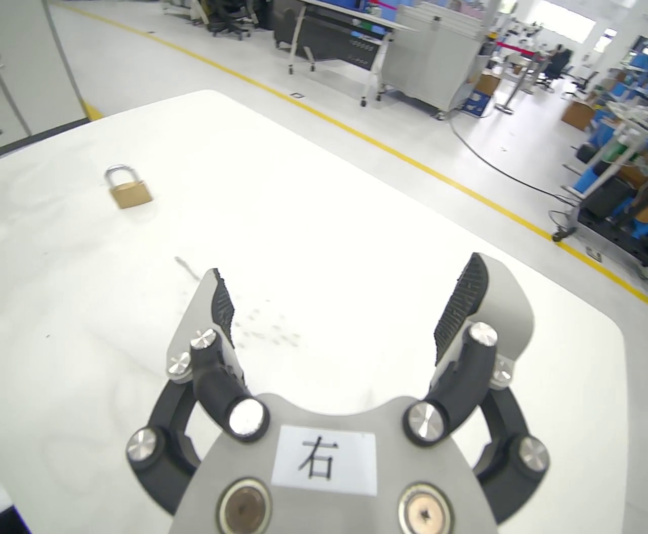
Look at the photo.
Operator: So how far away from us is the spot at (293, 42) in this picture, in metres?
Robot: Somewhere near 2.77 meters.
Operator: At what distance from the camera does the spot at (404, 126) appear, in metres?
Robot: Its depth is about 2.53 meters.
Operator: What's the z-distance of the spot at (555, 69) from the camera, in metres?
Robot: The spot at (555, 69) sits about 5.11 meters away.
